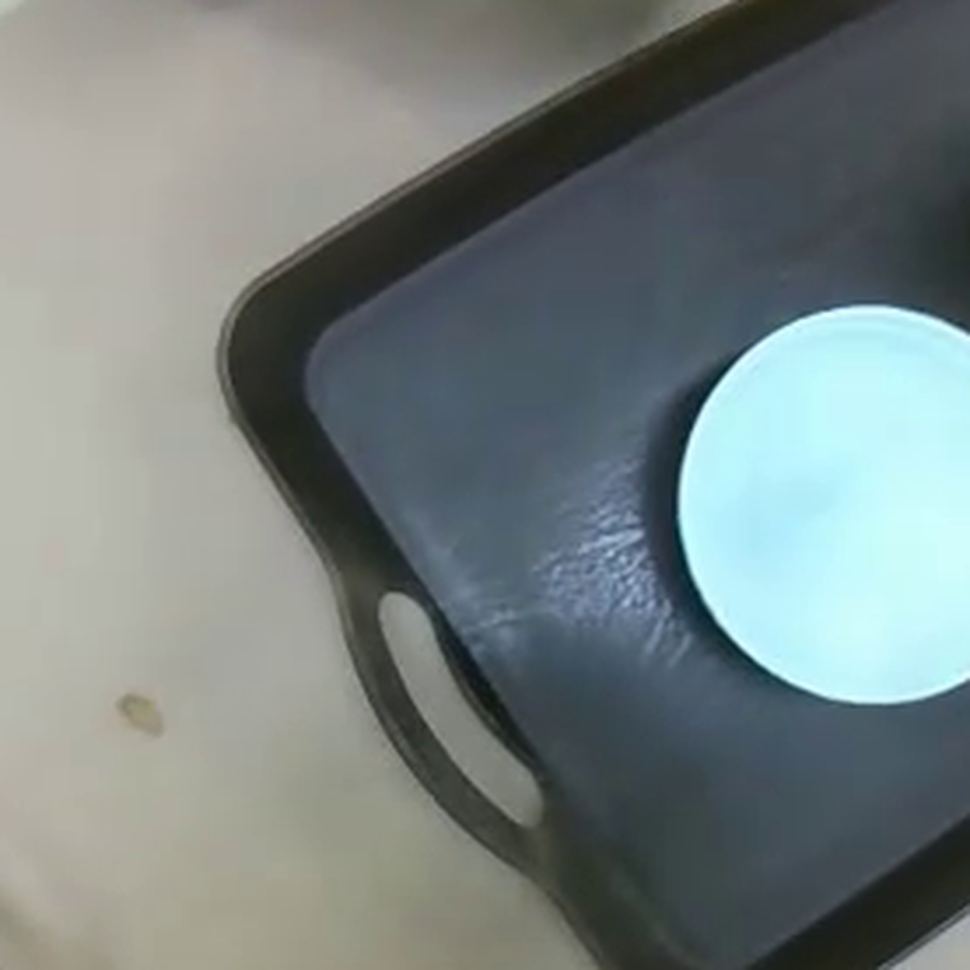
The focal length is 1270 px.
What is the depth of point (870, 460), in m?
0.353
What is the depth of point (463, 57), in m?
0.391
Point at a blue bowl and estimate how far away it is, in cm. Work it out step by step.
Location: (870, 506)
Edges: (870, 306), (870, 702)
Size in the image = 702 − 306 = 396 px
Actual size ≈ 11.3 cm
Depth = focal length × actual size ÷ size in the image = 1270 × 11.3 ÷ 396 = 36.2 cm
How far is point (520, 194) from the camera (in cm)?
38.9
